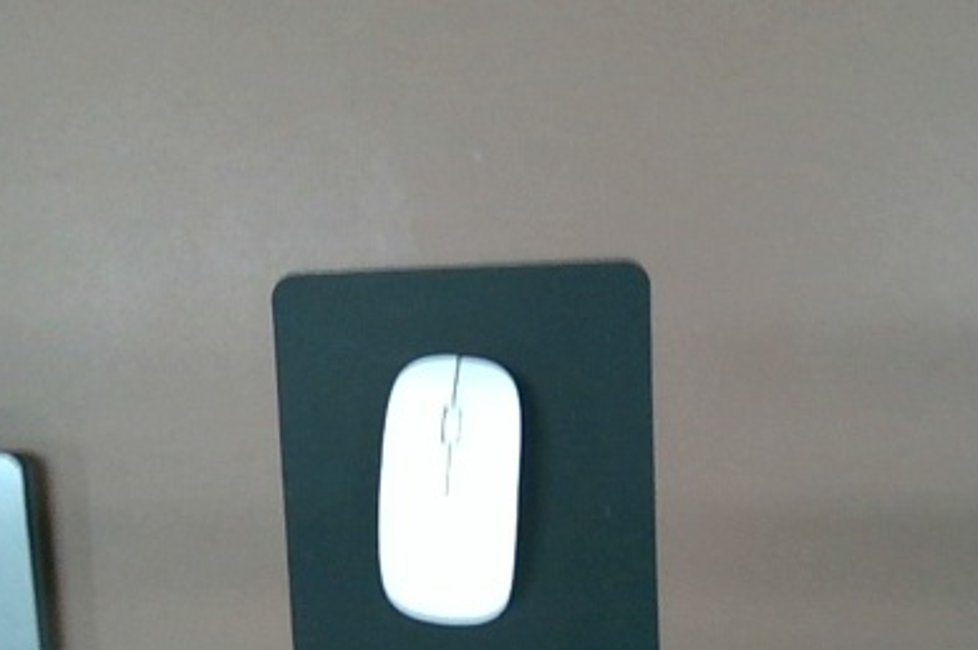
**Question:** Give me a length estimate for the mouse. Use centimetres. Leave out the unit.
**Answer:** 11.3

**Question:** Estimate the mouse's real width, not how big it looks in the image. Use centimetres. Leave out the unit.
**Answer:** 5.8

